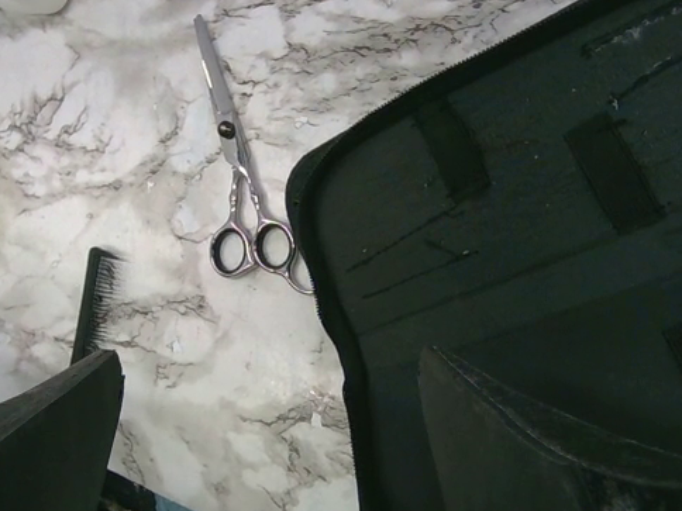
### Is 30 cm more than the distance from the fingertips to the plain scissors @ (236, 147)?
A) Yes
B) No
A) Yes

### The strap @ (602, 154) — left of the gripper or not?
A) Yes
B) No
B) No

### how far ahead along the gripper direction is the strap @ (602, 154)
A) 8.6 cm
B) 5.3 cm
A) 8.6 cm

